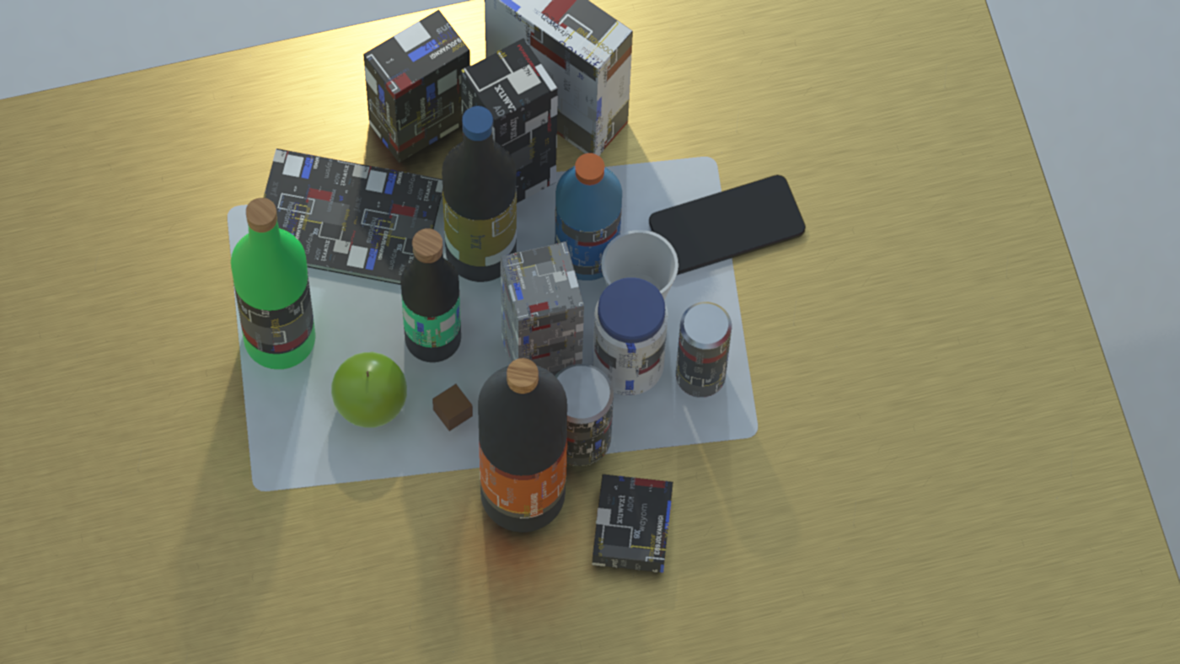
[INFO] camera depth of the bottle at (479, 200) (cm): 377
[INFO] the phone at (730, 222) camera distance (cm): 396
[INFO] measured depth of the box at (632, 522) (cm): 380
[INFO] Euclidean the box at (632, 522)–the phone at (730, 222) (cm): 37
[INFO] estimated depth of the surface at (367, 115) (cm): 402
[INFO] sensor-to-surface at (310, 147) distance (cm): 400
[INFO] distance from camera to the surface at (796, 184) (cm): 399
